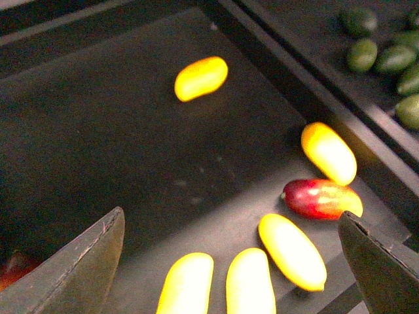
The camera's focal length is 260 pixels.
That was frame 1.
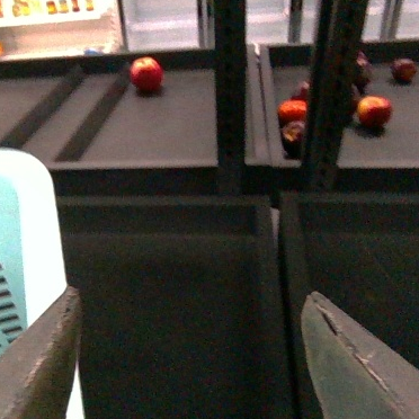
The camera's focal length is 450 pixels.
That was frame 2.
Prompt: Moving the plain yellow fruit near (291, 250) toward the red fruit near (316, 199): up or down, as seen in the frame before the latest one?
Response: up

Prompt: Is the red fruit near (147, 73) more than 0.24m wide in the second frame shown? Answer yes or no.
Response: no

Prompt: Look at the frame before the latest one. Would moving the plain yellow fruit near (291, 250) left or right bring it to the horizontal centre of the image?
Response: left

